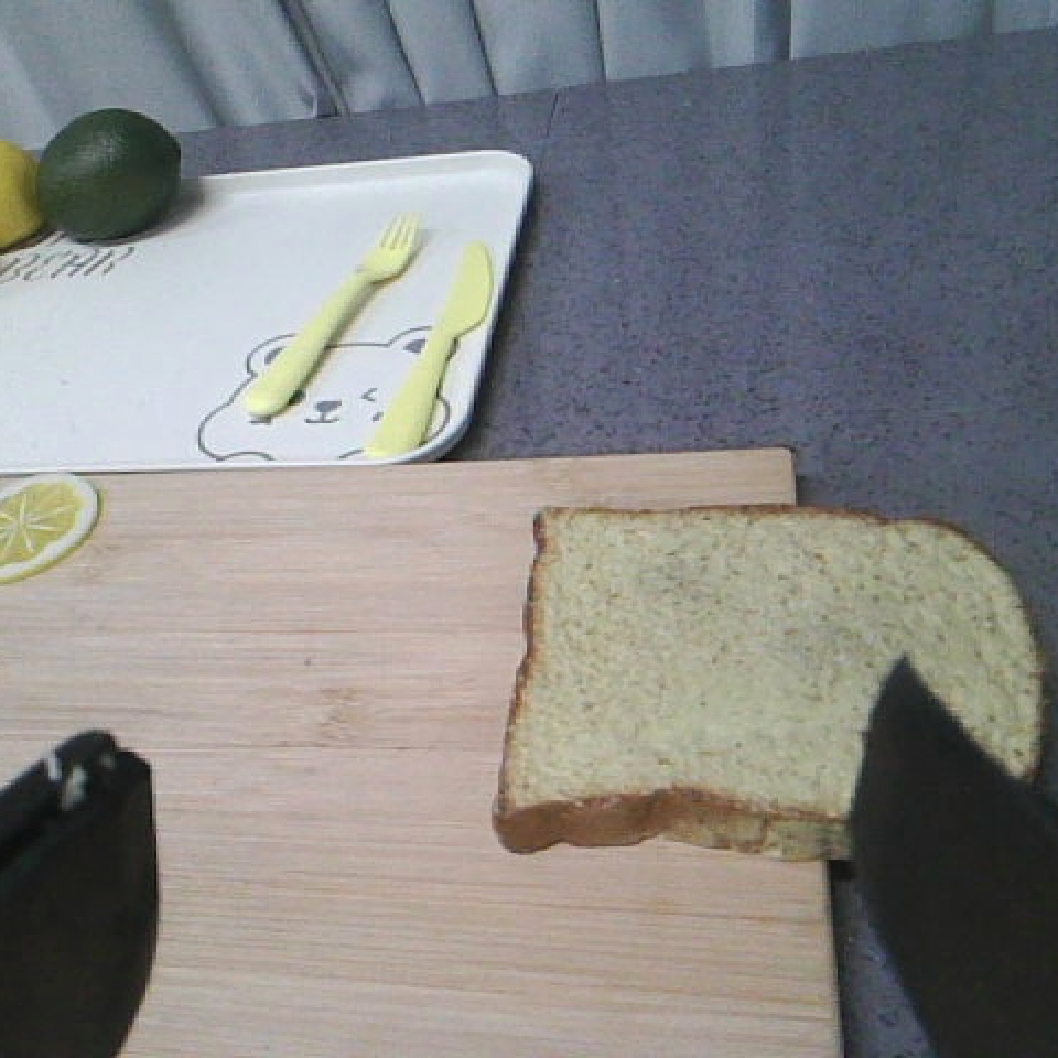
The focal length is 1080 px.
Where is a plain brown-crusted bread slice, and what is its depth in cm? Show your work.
Location: (713, 649)
Edges: (518, 674), (1040, 690)
Size in pixels = sqrt((1040 - 518)^2 + (690 - 674)^2) = 522 px
True size: about 13.8 cm
Depth = focal length * true size / size in pixels = 1080 * 13.8 / 522 = 28.6 cm
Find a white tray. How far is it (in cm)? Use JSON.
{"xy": [91, 358], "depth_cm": 53.9}
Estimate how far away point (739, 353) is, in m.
0.455
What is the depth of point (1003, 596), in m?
0.307
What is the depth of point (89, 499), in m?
0.429
